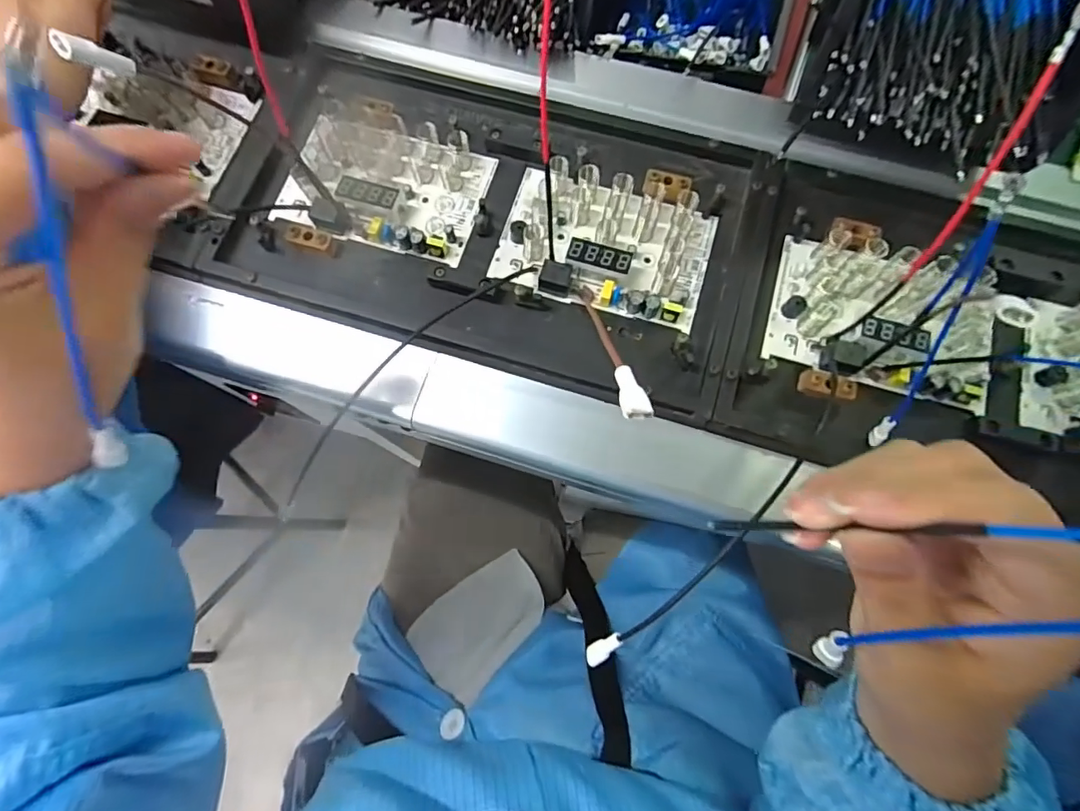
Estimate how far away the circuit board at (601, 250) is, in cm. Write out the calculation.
Edges: (509, 213), (707, 268)
Physical size ≈ 13.4 cm
Size in the image = √((707 − 509)² + (268 − 213)²) = 205 px
Focal length ≈ 520 px
Depth = focal length × physical size ÷ size in the image = 520 × 13.4 ÷ 205 = 34.0 cm
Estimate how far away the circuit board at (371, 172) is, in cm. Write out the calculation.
Edges: (301, 150), (478, 215)
Physical size ≈ 12.9 cm
Size in the image = √((478 − 301)² + (215 − 150)²) = 189 px
Depth = focal length × physical size ÷ size in the image = 520 × 12.9 ÷ 189 = 35.5 cm
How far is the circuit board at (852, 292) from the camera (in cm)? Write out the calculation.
Edges: (774, 287), (990, 346)
Physical size ≈ 13.7 cm
Size in the image = √((990 − 774)² + (346 − 287)²) = 224 px
Depth = focal length × physical size ÷ size in the image = 520 × 13.7 ÷ 224 = 31.8 cm
